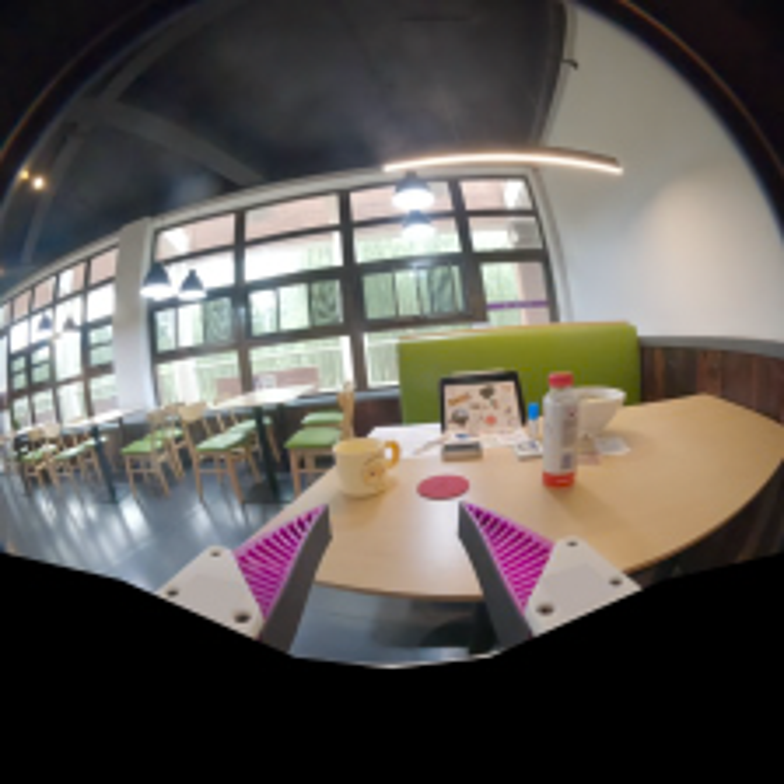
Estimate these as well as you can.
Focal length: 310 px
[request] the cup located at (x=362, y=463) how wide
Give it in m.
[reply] 0.088
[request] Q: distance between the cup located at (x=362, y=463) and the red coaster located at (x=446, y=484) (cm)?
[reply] 15.2
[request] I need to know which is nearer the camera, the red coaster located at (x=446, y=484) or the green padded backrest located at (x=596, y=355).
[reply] red coaster
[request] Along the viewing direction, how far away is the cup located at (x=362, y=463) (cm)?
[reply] 47.4
